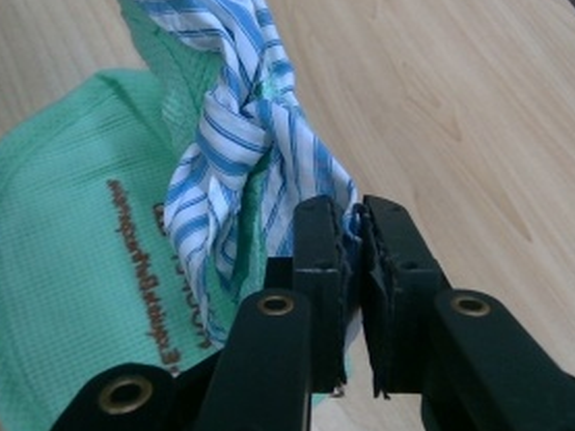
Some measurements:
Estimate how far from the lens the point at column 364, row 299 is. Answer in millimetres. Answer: 92 millimetres
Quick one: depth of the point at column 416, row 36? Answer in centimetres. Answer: 28.8 centimetres
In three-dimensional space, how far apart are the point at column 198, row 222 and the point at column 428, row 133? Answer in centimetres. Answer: 19.5 centimetres
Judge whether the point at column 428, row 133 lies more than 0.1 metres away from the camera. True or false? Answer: true
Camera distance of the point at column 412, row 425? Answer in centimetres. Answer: 19.7 centimetres
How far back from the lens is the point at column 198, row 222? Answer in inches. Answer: 4.0 inches
